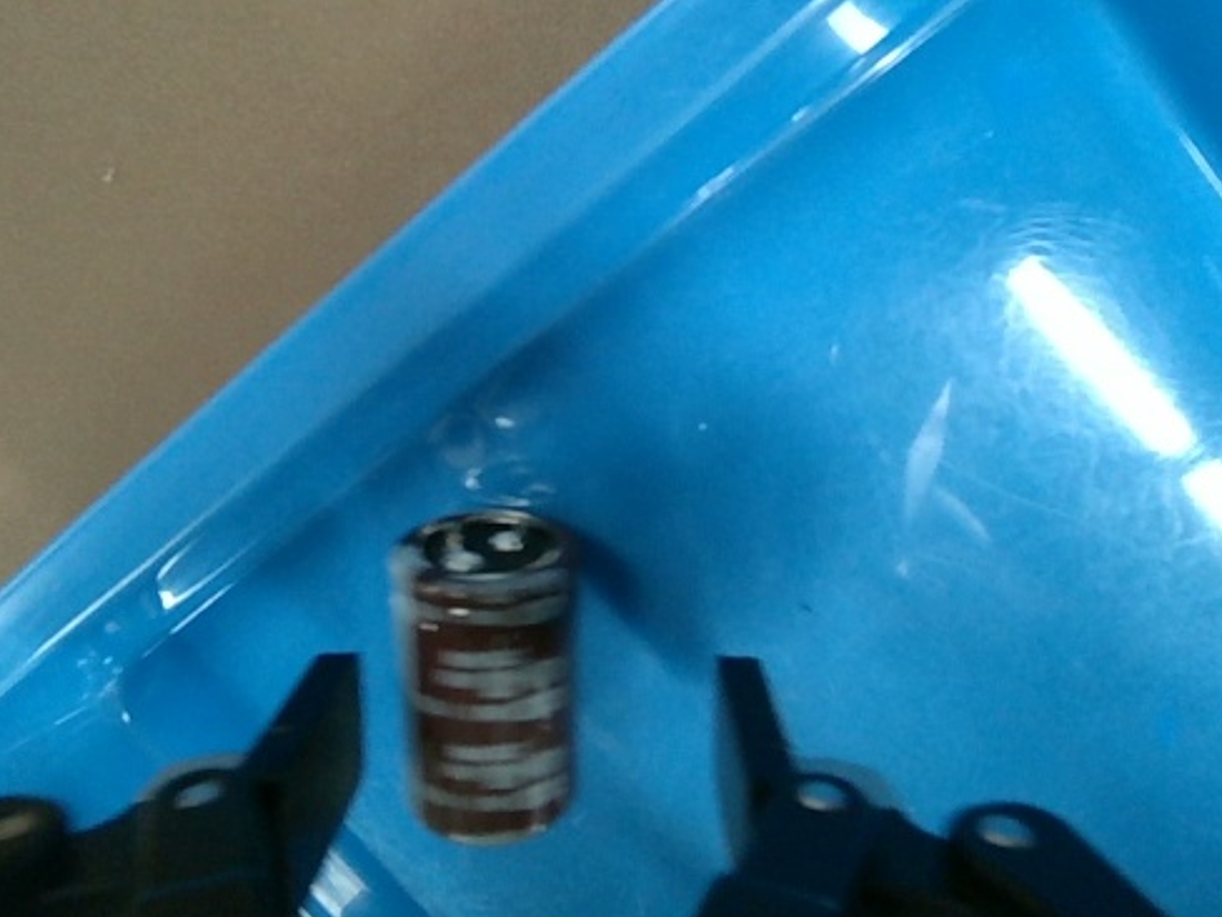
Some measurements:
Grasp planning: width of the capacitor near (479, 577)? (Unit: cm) Around 2.6 centimeters, I'd say.
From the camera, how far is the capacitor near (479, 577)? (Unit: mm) I'd say 146 millimeters.
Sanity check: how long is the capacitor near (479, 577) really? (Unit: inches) 2.0 inches or so.
